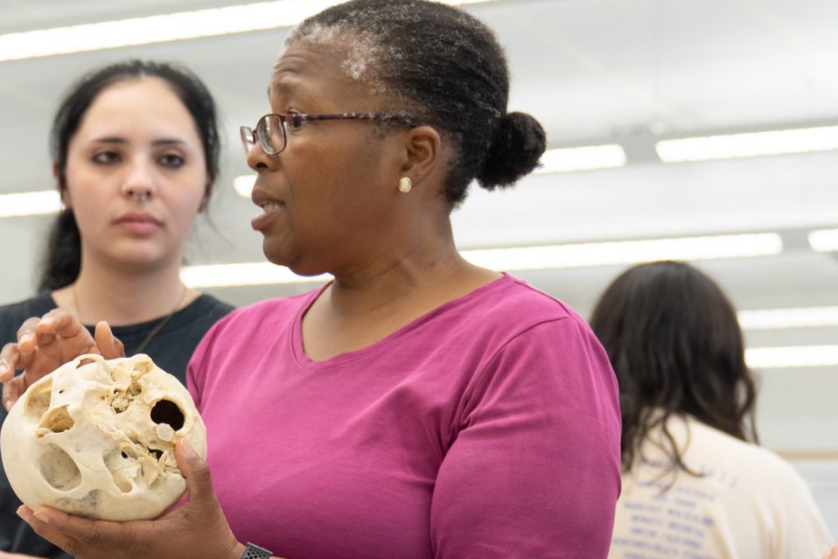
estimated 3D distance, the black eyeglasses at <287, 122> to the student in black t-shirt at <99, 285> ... 0.60 metres
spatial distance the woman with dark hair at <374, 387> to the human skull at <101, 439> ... 0.29 metres
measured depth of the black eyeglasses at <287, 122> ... 2.15 metres
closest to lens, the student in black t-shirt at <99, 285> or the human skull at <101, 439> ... The human skull
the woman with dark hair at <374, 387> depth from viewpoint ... 2.08 metres
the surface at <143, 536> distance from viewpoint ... 1.88 metres
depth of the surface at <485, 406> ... 2.00 metres
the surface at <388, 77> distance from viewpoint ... 2.15 metres
